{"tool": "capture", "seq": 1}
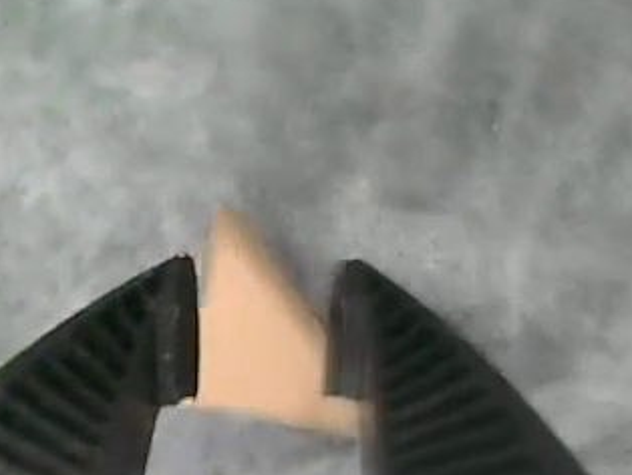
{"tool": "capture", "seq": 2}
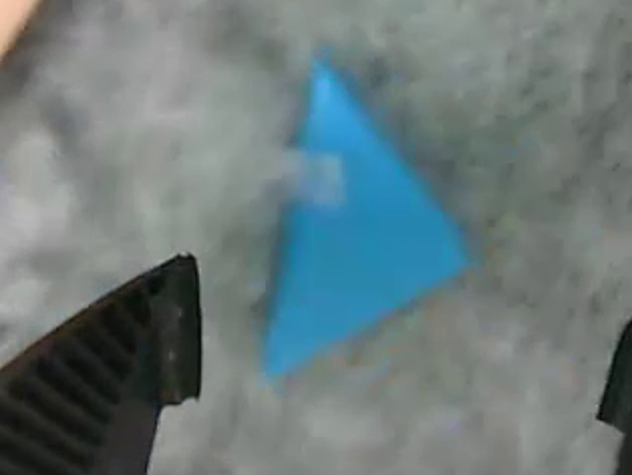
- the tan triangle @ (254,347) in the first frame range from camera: 14.8 centimetres
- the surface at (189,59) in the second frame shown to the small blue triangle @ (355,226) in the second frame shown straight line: 3.2 centimetres
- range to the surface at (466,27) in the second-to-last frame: 13.0 centimetres
